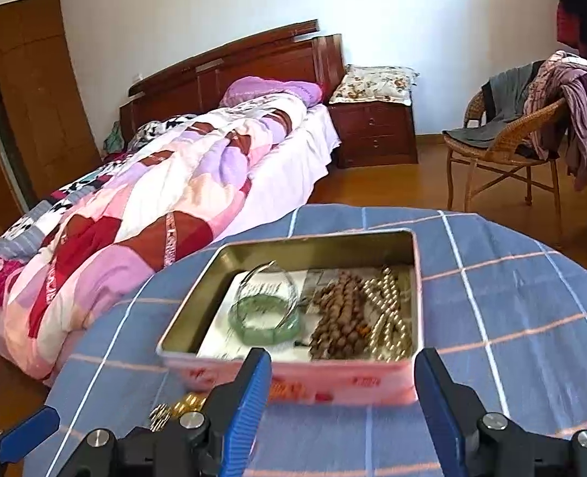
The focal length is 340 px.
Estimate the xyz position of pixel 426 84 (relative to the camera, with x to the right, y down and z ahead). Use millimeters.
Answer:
(885, -1101, 2024)

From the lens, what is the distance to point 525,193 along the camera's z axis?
55.20 inches

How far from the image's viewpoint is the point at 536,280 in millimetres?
233

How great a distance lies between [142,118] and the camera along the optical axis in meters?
2.576

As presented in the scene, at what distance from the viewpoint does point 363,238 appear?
302 mm

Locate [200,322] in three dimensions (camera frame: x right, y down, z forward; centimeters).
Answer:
(-8.8, 7.7, 29.8)

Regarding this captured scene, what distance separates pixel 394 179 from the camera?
1.899 m

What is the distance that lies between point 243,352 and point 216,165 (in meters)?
0.771

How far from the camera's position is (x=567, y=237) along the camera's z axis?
42.10 inches

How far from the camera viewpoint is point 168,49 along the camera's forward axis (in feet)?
7.880

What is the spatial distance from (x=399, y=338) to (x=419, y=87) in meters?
2.284

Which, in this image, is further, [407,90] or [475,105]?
[407,90]

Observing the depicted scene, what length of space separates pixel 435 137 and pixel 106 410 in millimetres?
2454

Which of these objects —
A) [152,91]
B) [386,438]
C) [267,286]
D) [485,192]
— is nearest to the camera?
[386,438]

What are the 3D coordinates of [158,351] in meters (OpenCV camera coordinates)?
(-0.107, 0.085, 0.236)

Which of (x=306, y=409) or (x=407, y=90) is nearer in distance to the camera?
(x=306, y=409)

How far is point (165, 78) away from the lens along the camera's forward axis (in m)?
2.428

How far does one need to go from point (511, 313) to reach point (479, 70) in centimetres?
231.2

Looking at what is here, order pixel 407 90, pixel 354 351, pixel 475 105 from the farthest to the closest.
1. pixel 407 90
2. pixel 475 105
3. pixel 354 351

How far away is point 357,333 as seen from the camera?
9.34 inches

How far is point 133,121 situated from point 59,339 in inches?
99.04

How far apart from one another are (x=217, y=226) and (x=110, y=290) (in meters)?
0.322

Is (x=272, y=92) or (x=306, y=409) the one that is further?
(x=272, y=92)
